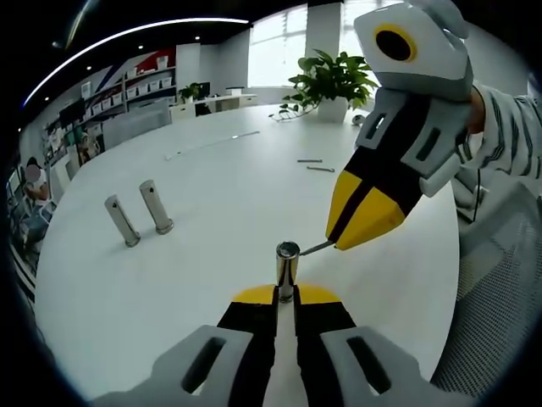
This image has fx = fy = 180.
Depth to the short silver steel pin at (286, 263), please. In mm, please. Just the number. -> 101
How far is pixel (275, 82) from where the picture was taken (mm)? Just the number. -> 2973
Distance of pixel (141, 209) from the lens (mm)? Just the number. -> 213
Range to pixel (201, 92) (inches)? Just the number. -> 106.5
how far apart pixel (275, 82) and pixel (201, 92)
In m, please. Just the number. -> 1.495
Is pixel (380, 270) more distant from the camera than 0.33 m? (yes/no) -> no
